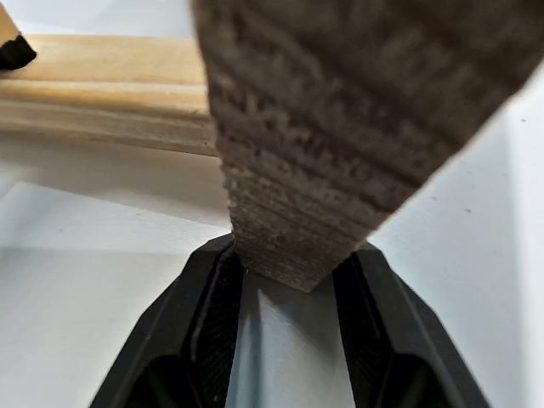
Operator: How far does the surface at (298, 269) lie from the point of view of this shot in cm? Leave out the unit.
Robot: 7.7
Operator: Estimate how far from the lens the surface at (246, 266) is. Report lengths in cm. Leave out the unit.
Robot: 8.8
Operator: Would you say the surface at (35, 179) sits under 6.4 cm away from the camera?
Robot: No.
